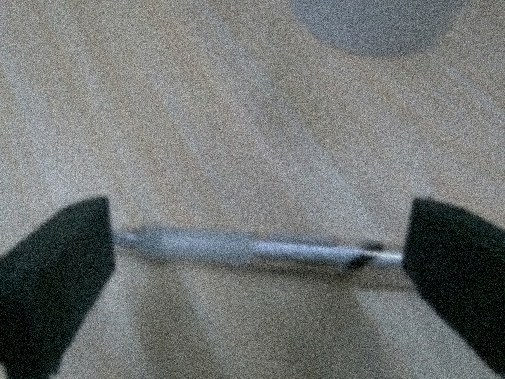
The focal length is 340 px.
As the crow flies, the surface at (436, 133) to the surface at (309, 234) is 72 millimetres.
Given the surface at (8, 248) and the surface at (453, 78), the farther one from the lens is the surface at (453, 78).
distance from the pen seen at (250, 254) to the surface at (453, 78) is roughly 126 millimetres
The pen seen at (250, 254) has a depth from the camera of 116 millimetres.
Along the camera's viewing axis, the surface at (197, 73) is 153 millimetres out.
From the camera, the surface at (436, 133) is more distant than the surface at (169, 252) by 34 millimetres.
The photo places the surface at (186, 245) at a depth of 116 millimetres.
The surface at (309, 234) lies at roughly 129 millimetres from the camera.
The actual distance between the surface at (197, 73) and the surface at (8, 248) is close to 104 millimetres.
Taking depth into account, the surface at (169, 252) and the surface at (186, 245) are 6 millimetres apart.
